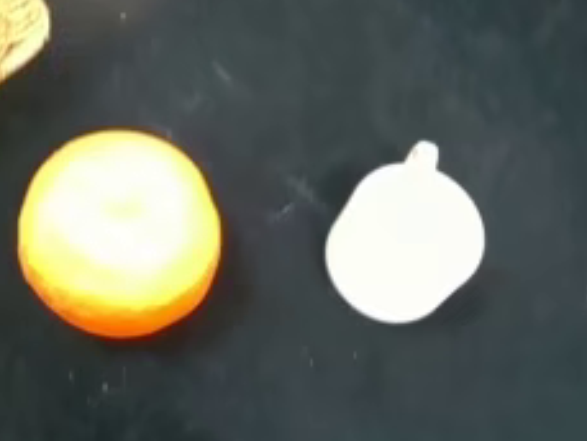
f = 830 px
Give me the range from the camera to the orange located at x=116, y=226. It's 28.0 centimetres away.
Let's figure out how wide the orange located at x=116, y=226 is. Around 7.0 centimetres, I'd say.
